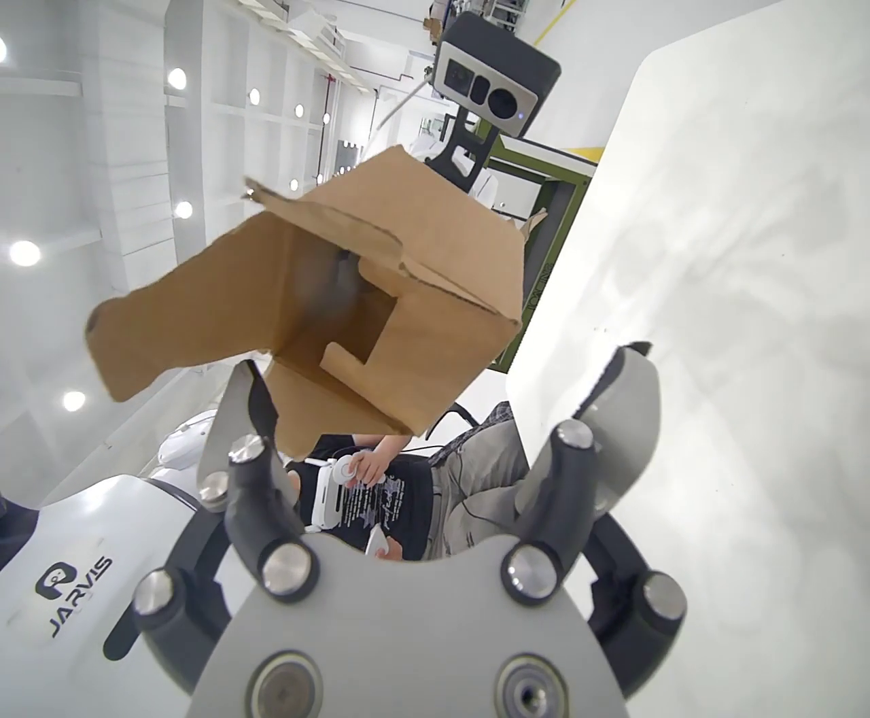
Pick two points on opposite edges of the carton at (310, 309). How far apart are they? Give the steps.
Physical size ≈ 10.6 cm
Edges: (240, 225), (415, 434)
Size in the image = sqrt((415 - 240)^2 + (434 - 225)^2) = 273 px
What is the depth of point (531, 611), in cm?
5.4
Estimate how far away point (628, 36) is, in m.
1.60
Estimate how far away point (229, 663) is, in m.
0.05
